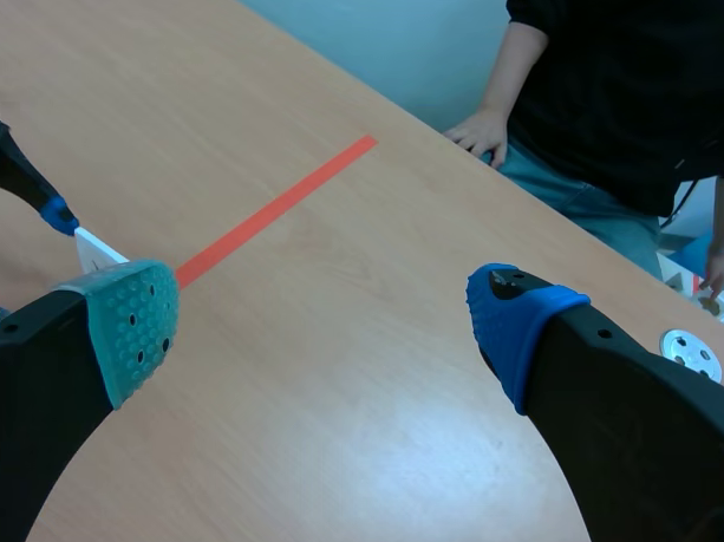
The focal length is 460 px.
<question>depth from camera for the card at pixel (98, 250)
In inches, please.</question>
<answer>The card at pixel (98, 250) sits about 13.3 in away.</answer>
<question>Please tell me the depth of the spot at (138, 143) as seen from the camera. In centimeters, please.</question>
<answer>Maybe 50.1 cm.</answer>
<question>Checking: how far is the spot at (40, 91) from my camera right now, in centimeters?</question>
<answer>I'd say 51.0 cm.</answer>
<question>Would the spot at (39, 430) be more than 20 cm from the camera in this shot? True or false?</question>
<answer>False</answer>
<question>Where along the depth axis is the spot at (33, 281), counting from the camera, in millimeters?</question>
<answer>388 mm.</answer>
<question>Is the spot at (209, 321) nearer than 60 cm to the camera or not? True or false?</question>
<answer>True</answer>
